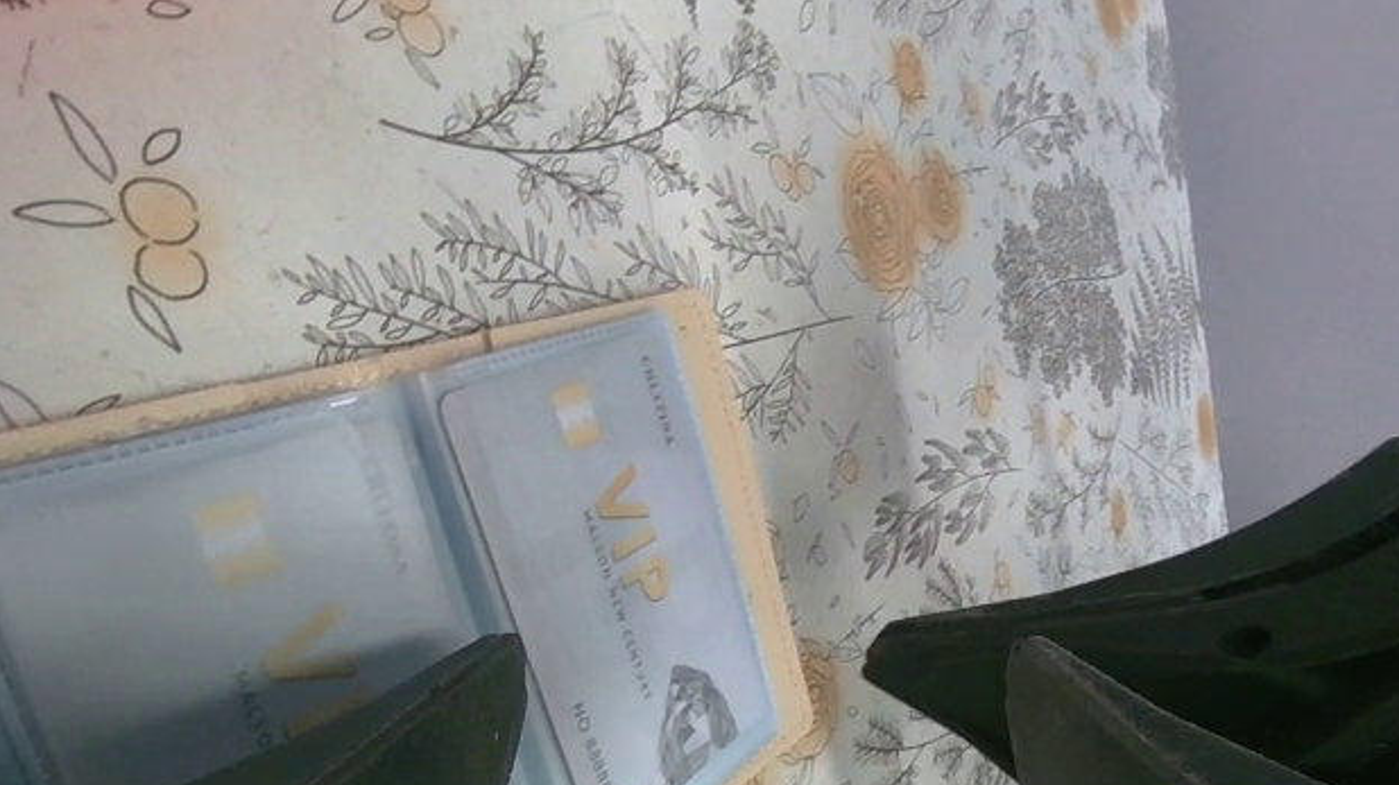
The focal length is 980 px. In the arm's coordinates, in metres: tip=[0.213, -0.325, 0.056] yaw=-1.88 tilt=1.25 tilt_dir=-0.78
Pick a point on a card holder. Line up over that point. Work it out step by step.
Card holder: at (152, 596)
Going straight down, the gripper lands at: (579, 655)
Offset right in the picture ~ -0.069 m
Offset up in the picture ~ 0.008 m
Picture right, in the arm's axes = (cos(yaw), sin(yaw)) = (cos(-1.88), sin(-1.88)) = (-0.304, -0.953)
Picture up, in the arm's axes = (-sin(yaw), cos(yaw)) = (0.953, -0.304)
Move = offset right * picture right + offset up * picture up = -0.069 * (-0.304, -0.953) + 0.008 * (0.953, -0.304) = (0.029, 0.063) m
New position = tip + move = (0.213, -0.325) + (0.029, 0.063) = (0.242, -0.262) m
Distance to move = sqrt(0.029**2 + 0.063**2) = 0.069 m
Lined up already (within 0.02 m)? 0.069 >= 0.02, so no
